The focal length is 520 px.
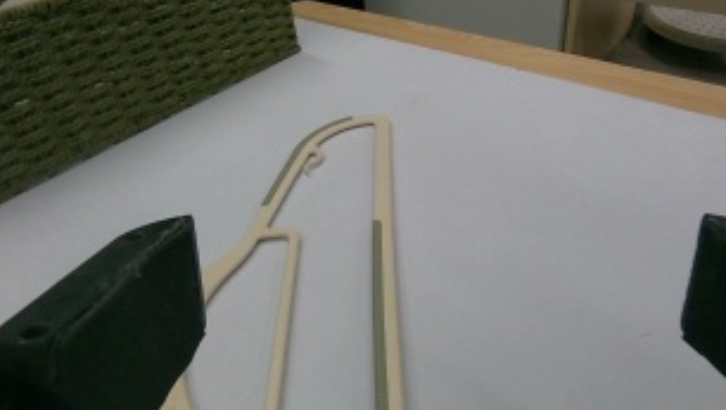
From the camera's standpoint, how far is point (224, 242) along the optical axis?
32.7cm

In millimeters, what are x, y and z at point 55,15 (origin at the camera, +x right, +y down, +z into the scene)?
(-217, -134, 376)

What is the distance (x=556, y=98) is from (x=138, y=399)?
15.90 inches

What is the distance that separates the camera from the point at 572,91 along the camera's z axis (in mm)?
417

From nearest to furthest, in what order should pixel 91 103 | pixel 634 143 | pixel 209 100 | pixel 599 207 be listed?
pixel 599 207 → pixel 634 143 → pixel 91 103 → pixel 209 100

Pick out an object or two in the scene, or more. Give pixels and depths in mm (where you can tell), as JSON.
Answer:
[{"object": "basket", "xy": [72, 48], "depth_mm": 389}, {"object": "table hanger", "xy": [380, 273]}]

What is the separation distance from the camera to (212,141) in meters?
0.425

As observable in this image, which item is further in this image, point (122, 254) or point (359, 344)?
point (359, 344)

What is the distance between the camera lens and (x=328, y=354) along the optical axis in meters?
0.253

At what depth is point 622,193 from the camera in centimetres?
31.3

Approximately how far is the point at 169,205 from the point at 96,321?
317 mm

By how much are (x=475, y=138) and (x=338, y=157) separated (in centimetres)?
10.3

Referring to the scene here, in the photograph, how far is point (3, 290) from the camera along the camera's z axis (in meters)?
0.320

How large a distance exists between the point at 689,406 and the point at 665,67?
1751 mm

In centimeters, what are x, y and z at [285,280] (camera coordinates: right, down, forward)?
(-4.2, 4.2, 29.2)

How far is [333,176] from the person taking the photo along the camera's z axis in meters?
0.366

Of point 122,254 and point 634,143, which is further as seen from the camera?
point 634,143

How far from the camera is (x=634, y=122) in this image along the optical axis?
0.371 metres
